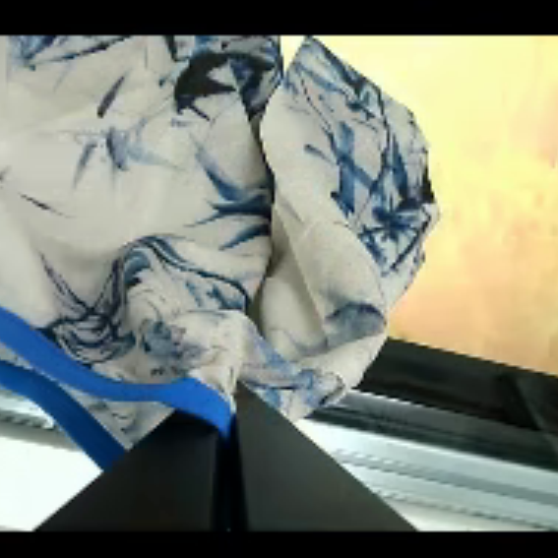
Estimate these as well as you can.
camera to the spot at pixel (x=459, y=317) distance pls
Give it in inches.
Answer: 14.9 in.
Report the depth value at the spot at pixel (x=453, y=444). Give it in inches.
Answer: 16.1 in.
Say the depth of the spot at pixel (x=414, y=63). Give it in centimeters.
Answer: 34.2 cm.
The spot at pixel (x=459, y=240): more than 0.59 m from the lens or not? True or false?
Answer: False.
